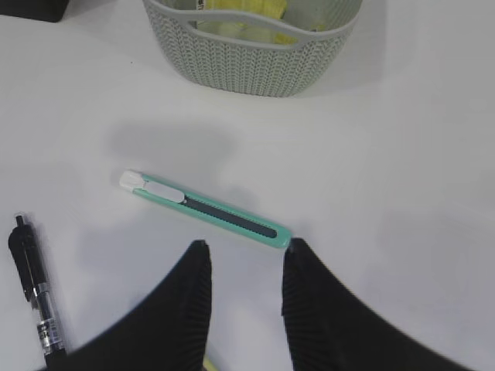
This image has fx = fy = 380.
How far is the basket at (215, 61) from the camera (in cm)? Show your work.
Real span ≈ 12.8 cm
Opposite edges: (162, 48), (341, 48)
Apparent span = 341 - 162 = 179 px
Depth = focal length * real span / apparent span = 380 * 12.8 / 179 = 27.2 cm
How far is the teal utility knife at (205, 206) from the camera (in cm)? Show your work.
Real span ≈ 1.6 cm
Opposite edges: (201, 219), (209, 199)
Apparent span = sqrt((209 - 201)^2 + (219 - 199)^2) = 22 px
Depth = focal length * real span / apparent span = 380 * 1.6 / 22 = 27.6 cm
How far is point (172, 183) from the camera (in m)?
0.285
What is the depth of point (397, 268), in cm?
27.0
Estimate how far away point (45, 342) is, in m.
0.230
